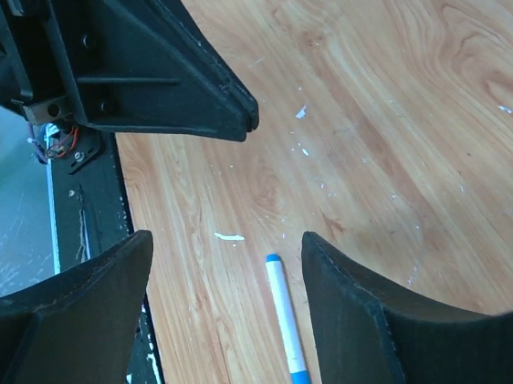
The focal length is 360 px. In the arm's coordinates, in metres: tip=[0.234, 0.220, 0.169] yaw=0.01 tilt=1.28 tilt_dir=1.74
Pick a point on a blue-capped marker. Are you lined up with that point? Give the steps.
Blue-capped marker: at (285, 314)
Where the gripper would land, going straight down: (326, 283)
Offset right in the image ~ -0.035 m
Offset up in the image ~ -0.022 m
Image right, in the arm's axes = (cos(yaw), sin(yaw)) = (cos(0.01), sin(0.01)) = (1.000, 0.010)
Image up, in the arm's axes = (-sin(yaw), cos(yaw)) = (-0.010, 1.000)
Move = offset right * image right + offset up * image up = -0.035 * (1.000, 0.010) + (-0.022) * (-0.010, 1.000) = (-0.035, -0.022) m
Target = tip + move = (0.234, 0.220) + (-0.035, -0.022) = (0.199, 0.198) m
Distance to move = sqrt((-0.035)**2 + (-0.022)**2) = 0.041 m
Lined up (within 0.02 m)? 0.041 >= 0.02, so no
